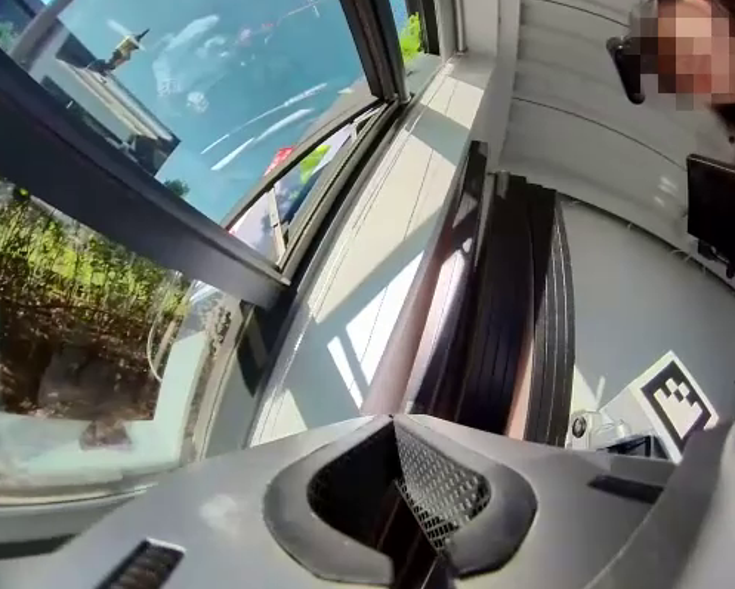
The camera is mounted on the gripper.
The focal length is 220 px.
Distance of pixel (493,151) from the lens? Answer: 150.1 cm.
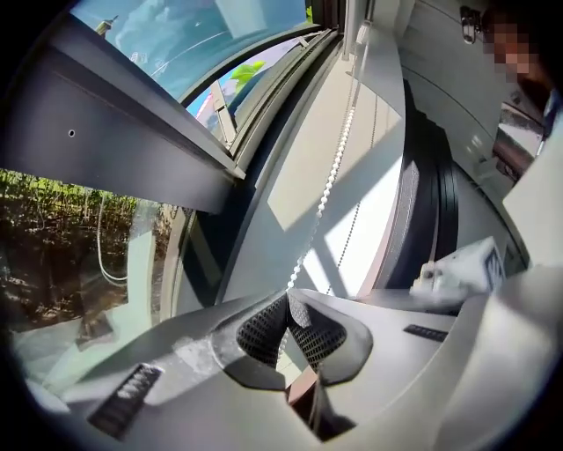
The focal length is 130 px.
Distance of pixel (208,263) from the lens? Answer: 23.9 cm.
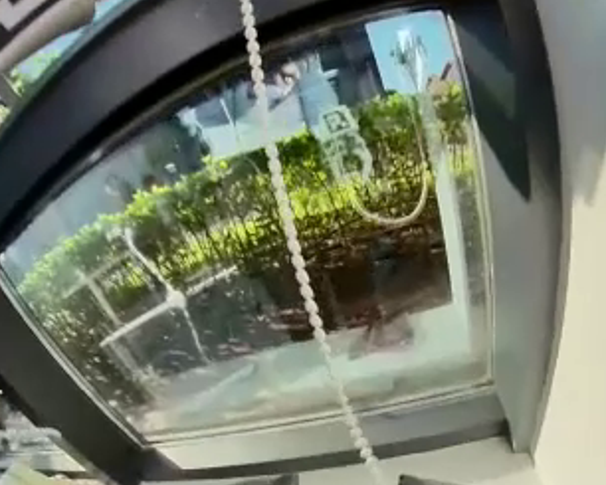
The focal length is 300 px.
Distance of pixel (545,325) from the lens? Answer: 24.9 cm.
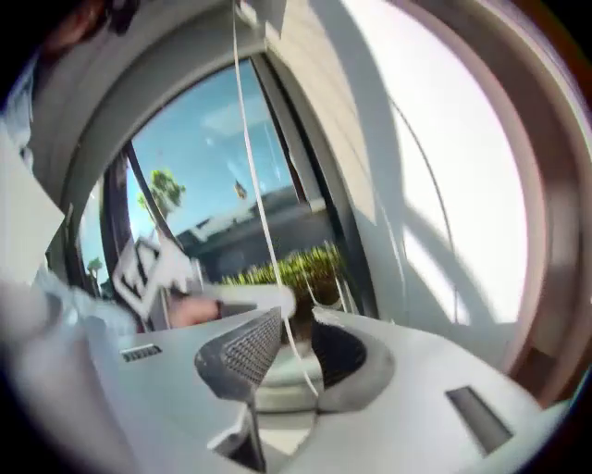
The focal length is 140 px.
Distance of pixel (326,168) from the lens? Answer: 25.8 cm.
